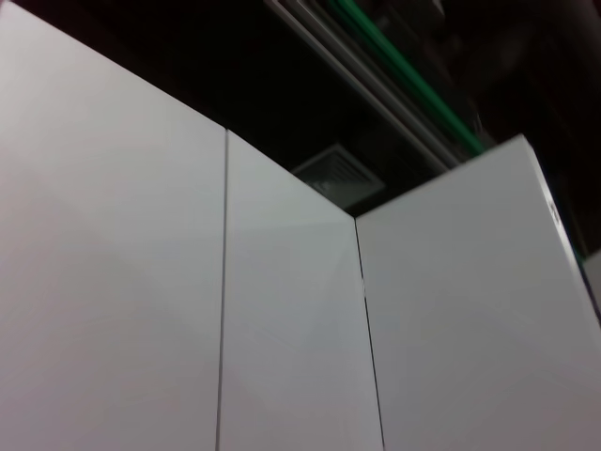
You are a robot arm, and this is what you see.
**Quick one: the surface at (500, 228) nearer the lens than the surface at (350, 47)?**
Yes

**Determine the distance from the surface at (327, 118) to the surface at (369, 30). Reply in plain English.**
Somewhere around 2.6 feet.

**Estimate the distance from the camera to the surface at (349, 218). Reply in plain English.**
Depth: 4.3 feet.

**Answer this for the image: the surface at (327, 118) closer to the camera than the surface at (99, 165)?**
No

**Camera-to-surface at (369, 30) range? Reply in plain English.**
About 8.2 feet.

**Estimate the distance from the camera to the surface at (249, 396). Reply in plain English.**
Around 2.7 feet.

**Length of the straight line joining the surface at (350, 47) and the surface at (349, 218)? Reply in plain English.**
That's roughly 4.8 feet.

